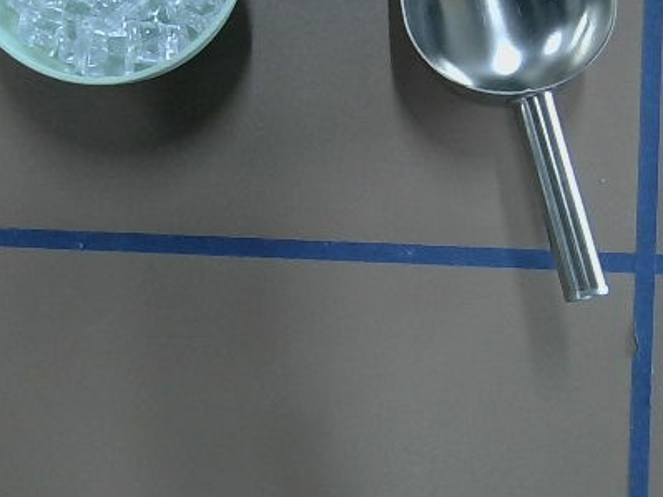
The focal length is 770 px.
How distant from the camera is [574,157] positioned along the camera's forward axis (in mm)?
391

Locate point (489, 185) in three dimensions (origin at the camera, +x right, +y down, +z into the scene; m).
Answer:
(0.080, -0.032, 0.392)

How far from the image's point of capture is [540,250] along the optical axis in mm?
391

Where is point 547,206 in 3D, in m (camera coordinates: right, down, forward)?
(0.096, -0.019, 0.344)

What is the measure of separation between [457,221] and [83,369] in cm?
20.6

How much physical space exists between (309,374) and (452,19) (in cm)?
19.0

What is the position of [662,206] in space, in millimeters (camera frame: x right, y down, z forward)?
(167, -21, 390)

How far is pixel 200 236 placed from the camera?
0.39 meters

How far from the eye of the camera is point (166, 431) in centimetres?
39.5

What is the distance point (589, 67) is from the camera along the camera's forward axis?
1.281 feet

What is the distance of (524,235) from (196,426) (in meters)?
0.19

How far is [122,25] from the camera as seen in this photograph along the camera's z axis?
356 mm

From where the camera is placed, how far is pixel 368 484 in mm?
393

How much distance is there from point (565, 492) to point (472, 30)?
0.765 feet

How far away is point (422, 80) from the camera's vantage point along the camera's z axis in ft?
1.29

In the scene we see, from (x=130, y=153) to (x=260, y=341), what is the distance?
118 mm

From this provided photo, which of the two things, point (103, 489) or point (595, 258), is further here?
point (103, 489)

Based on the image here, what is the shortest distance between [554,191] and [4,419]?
0.29 meters

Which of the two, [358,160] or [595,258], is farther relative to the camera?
[358,160]

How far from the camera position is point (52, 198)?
15.56 inches
